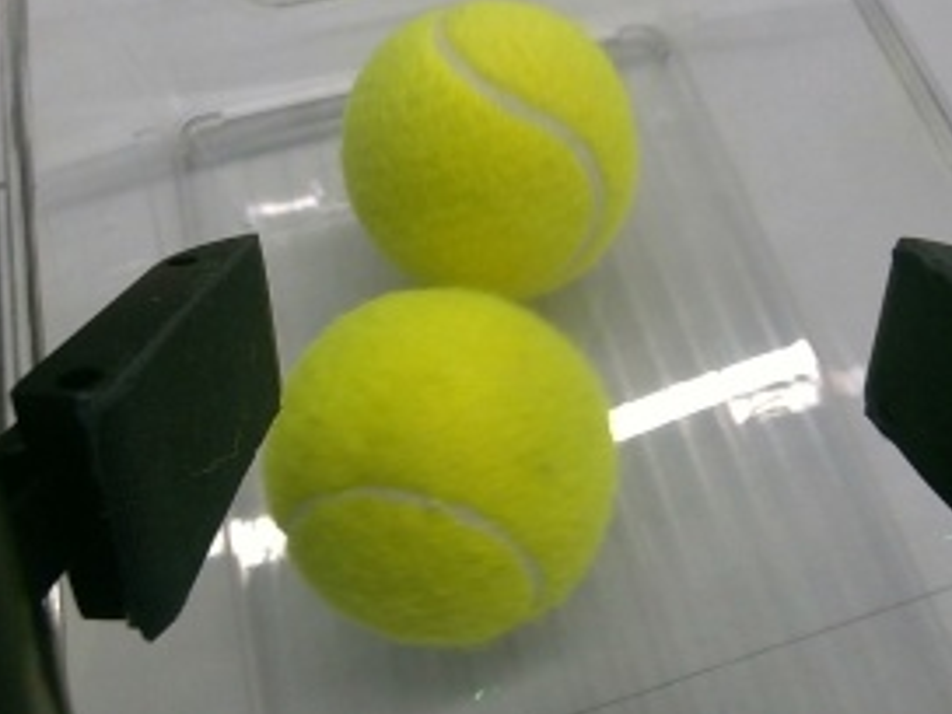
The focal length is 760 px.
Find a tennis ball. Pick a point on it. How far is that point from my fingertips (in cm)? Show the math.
Where the fingertips would meet: at (558, 313), depth ~ 10.8 cm
Tennis ball: at (439, 456), depth ~ 13.1 cm
Ahead = object depth - fingertip depth = 13.1 - 10.8 = 2.3 cm
Right of the fingertips ~ -1.9 cm
Down from the fingertips ~ 2.4 cm
Total distance = sqrt(ahead**2 + right**2 + down**2) = sqrt(2.3**2 + (-1.9)**2 + 2.4**2) = 3.8 cm
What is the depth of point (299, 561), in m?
0.144
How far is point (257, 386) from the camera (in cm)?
9.7
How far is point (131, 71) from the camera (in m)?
0.229
